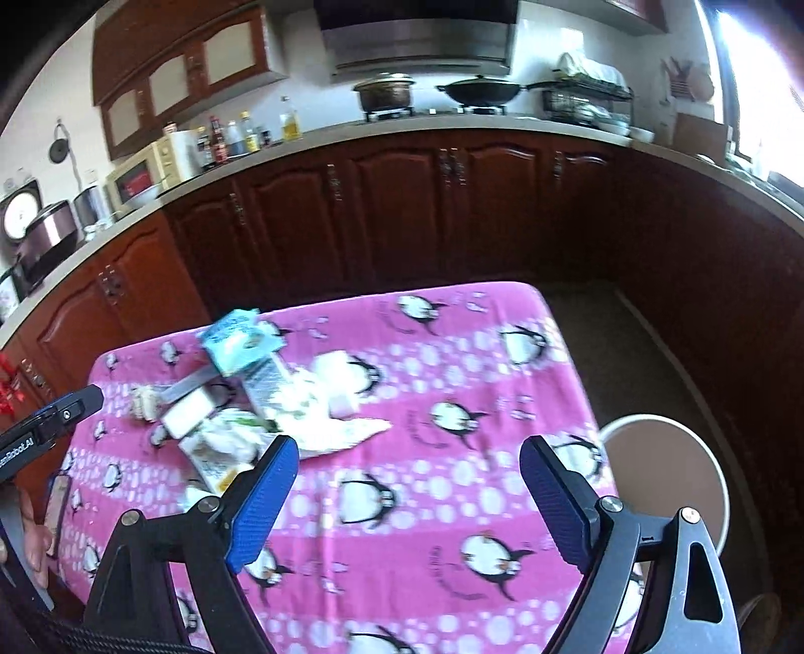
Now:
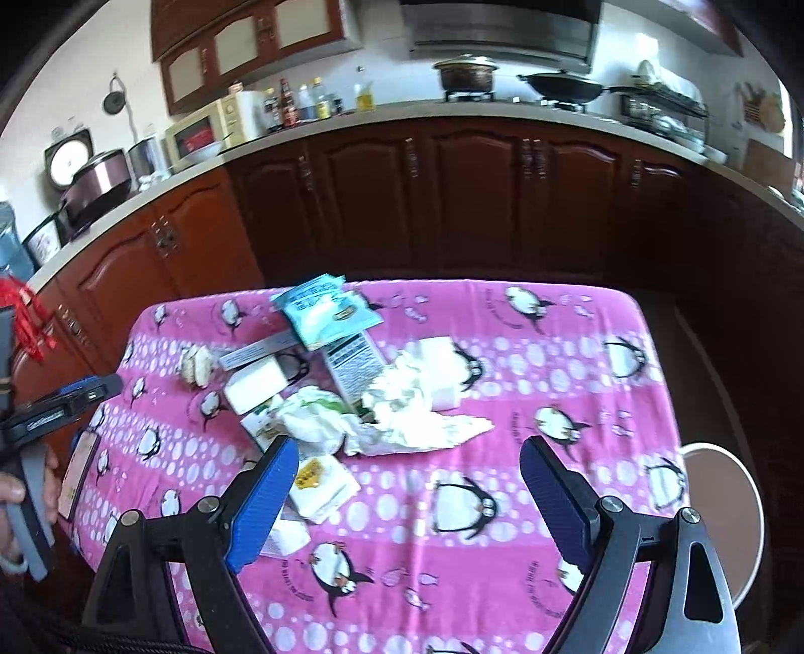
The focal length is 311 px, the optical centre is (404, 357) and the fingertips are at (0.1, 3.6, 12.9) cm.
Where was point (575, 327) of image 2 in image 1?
[468, 324]
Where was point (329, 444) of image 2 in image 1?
[241, 453]
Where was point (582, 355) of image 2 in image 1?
[476, 349]
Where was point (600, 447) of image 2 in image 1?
[498, 433]
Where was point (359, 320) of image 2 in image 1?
[266, 346]
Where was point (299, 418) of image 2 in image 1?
[217, 434]
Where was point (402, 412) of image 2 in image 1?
[302, 421]
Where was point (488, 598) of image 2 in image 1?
[397, 582]
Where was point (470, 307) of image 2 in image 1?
[366, 320]
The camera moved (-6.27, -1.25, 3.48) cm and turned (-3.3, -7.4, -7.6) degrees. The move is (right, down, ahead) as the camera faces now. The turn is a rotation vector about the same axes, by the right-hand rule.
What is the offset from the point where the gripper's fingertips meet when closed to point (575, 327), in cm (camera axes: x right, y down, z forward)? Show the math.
Match in image 1: (468, 324)
Lens distortion: too large to triangulate
Depth: about 30.4 cm
Right of the camera: about 18.7 cm
Down from the camera: about -3.3 cm
Offset = (right, down, depth) - fingertips = (18.7, -3.3, 30.4) - (0.1, 3.6, 12.9) = (18.6, -6.9, 17.5) cm
If I closed now, would that point be between the fingertips? no
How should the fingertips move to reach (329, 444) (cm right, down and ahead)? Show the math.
Match in image 1: (241, 453)
Lens distortion: too large to triangulate
Depth: about 22.3 cm
Right of the camera: about -5.7 cm
Down from the camera: about 6.5 cm
Offset = (right, down, depth) - fingertips = (-5.7, 6.5, 22.3) - (0.1, 3.6, 12.9) = (-5.8, 2.9, 9.4) cm
If I closed now, would that point be between the fingertips? no
